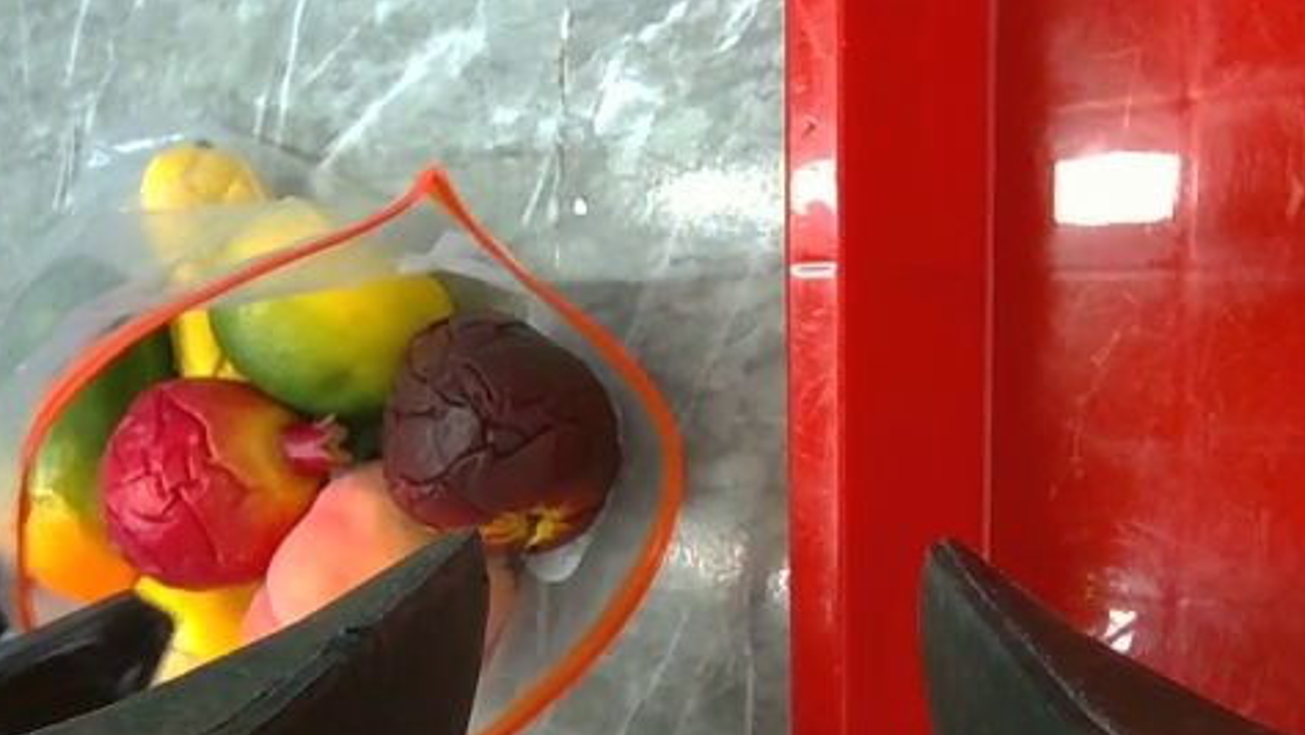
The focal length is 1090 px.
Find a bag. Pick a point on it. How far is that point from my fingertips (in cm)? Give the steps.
Where the fingertips would meet: at (695, 563), depth ≈ 14.9 cm
Bag: at (202, 229), depth ≈ 35.4 cm
Ahead = object depth − fingertip depth = 35.4 − 14.9 = 20.5 cm
Right of the fingertips ≈ -17.0 cm
Down from the fingertips ≈ -8.4 cm
Distance = √(ahead² + right² + down²) = √(20.5² + (-17.0)² + (-8.4)²) = 27.9 cm
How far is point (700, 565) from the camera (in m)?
0.328
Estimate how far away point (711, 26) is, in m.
0.310
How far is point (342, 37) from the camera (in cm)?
38.3
